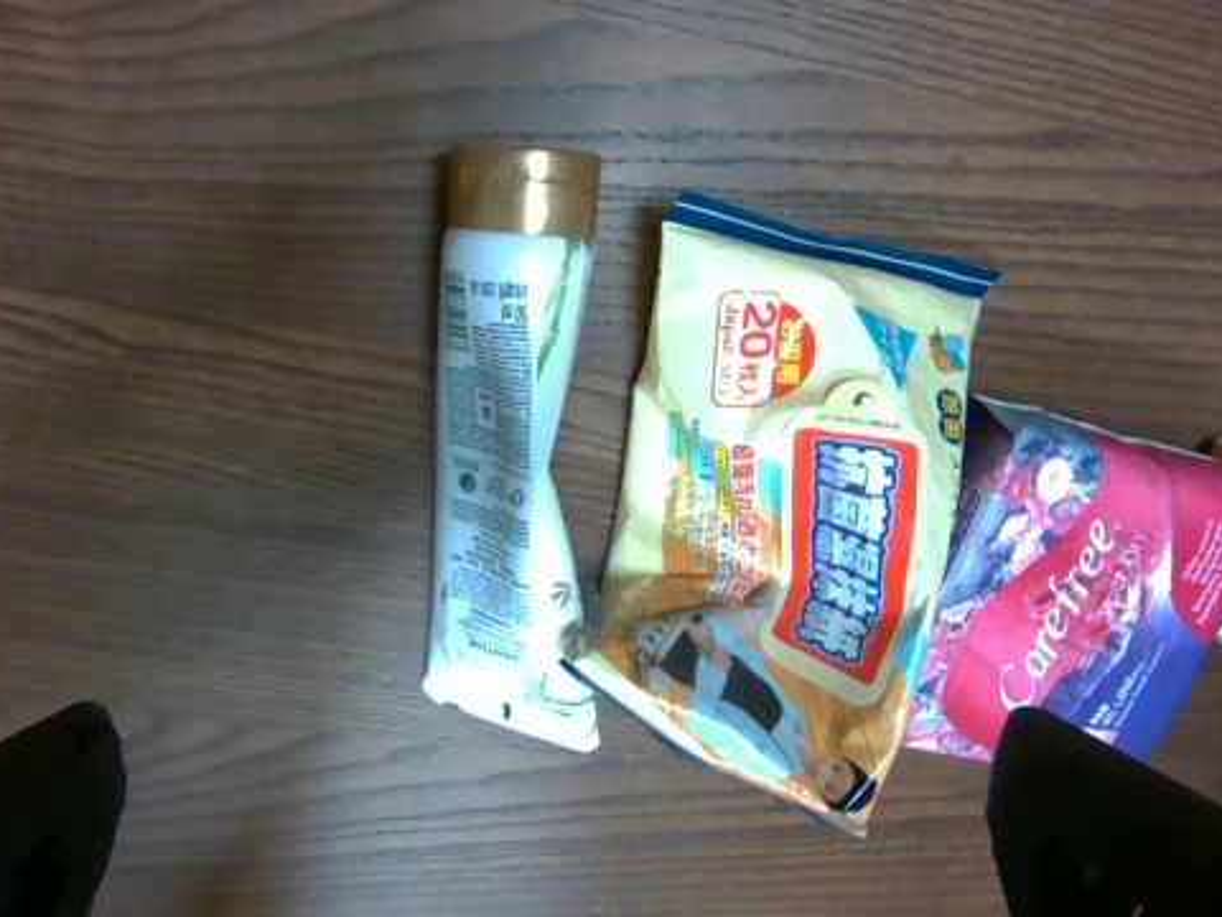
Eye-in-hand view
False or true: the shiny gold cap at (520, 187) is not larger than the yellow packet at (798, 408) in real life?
true

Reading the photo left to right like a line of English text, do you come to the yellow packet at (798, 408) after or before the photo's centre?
after

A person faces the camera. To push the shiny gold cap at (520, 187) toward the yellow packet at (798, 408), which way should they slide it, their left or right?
left

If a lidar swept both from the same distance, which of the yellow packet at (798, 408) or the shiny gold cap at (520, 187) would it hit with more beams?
the yellow packet

